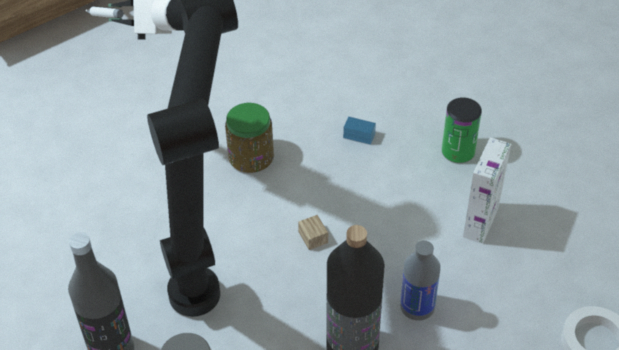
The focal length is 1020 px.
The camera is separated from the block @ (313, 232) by 1.84 m.
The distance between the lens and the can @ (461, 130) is 1.91 m.
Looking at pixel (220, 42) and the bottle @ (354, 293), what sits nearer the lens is the bottle @ (354, 293).
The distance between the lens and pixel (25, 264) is 1.84 m.
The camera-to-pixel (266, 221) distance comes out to 1.90 m.
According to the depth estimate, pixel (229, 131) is 1.92 m from the camera.
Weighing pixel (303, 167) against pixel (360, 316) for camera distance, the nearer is pixel (360, 316).
